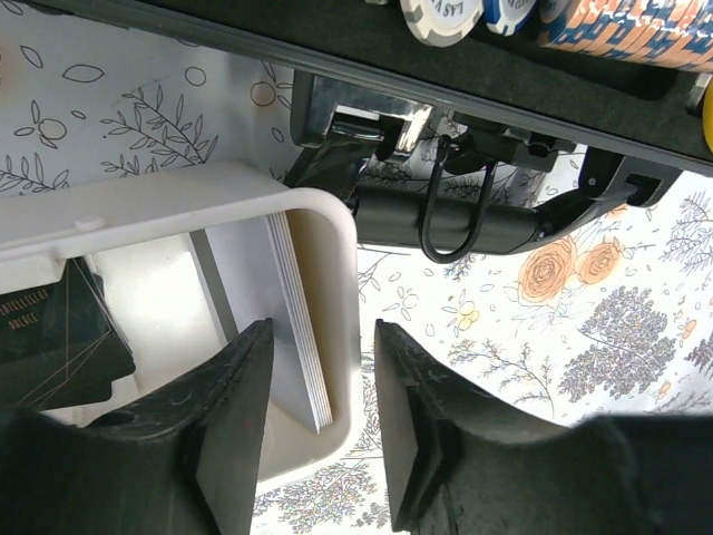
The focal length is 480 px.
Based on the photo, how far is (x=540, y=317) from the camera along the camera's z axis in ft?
0.912

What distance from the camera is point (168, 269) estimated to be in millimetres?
165

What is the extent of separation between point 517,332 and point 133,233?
0.227m

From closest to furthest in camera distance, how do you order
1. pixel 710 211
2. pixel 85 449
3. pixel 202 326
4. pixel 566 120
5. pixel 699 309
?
pixel 85 449 < pixel 566 120 < pixel 202 326 < pixel 710 211 < pixel 699 309

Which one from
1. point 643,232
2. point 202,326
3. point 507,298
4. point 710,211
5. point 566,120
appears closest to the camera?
point 566,120

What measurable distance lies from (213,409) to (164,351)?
11.3cm

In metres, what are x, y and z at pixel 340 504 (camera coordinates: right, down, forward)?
(-0.010, 0.137, 0.274)

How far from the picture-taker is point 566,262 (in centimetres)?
26.6

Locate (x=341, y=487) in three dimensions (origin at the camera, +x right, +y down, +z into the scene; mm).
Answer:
(-9, 124, 267)

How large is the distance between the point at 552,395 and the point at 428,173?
0.198 m

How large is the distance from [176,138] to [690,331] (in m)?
0.382

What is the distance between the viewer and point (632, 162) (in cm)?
17.5

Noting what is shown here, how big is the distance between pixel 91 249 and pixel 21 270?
13 millimetres

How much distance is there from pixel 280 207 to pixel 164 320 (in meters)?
0.087

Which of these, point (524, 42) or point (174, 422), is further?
point (524, 42)

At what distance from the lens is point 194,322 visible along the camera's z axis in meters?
0.177

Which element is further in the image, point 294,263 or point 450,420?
point 294,263

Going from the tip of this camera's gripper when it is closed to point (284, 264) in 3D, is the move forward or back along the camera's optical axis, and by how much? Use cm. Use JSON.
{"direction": "back", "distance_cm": 2.2}

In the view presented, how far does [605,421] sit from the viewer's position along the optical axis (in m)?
0.034

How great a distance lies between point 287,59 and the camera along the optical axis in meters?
0.108

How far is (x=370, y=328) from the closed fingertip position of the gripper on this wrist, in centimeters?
7.9

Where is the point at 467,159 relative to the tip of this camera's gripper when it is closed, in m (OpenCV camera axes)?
(0.050, -0.059, 0.028)

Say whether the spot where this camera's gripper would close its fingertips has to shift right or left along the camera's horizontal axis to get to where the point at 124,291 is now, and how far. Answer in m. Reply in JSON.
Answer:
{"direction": "left", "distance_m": 0.071}

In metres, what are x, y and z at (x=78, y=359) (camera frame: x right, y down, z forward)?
(-0.097, 0.032, 0.161)

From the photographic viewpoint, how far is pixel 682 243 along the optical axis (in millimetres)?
308

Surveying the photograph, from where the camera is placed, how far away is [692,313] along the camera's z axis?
0.354 meters

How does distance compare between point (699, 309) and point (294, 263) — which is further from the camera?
point (699, 309)
